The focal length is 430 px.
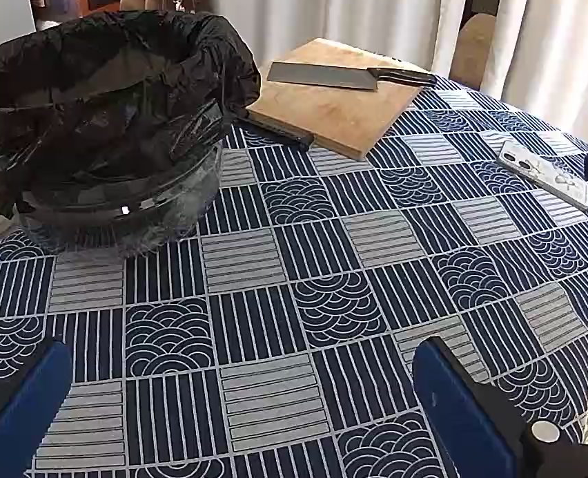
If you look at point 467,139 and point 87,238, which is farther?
point 467,139

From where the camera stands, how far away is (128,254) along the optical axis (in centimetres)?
37.7

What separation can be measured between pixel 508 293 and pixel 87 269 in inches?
16.73

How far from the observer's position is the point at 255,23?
1242 millimetres

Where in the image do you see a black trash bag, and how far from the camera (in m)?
(103, 131), 0.261 m

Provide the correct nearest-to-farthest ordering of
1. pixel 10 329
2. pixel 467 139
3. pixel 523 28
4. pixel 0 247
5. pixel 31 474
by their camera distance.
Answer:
pixel 31 474 → pixel 10 329 → pixel 0 247 → pixel 467 139 → pixel 523 28

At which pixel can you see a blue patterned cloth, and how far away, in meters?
(275,324), 0.357 meters

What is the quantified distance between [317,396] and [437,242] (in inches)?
8.81

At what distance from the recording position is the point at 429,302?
1.274 feet

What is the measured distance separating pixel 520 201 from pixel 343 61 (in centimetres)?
41.1

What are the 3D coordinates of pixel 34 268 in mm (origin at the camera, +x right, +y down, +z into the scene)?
(-256, 32, 368)

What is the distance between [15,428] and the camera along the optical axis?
0.071 metres

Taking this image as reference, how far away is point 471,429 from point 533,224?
48.3 cm

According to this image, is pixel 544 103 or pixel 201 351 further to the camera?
pixel 544 103

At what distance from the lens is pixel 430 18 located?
982 mm

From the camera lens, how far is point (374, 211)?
471 mm

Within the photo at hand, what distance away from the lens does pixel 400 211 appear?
0.476 m

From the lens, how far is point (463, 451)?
8.7 cm

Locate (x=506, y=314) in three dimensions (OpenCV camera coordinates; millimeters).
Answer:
(214, 76, 382)
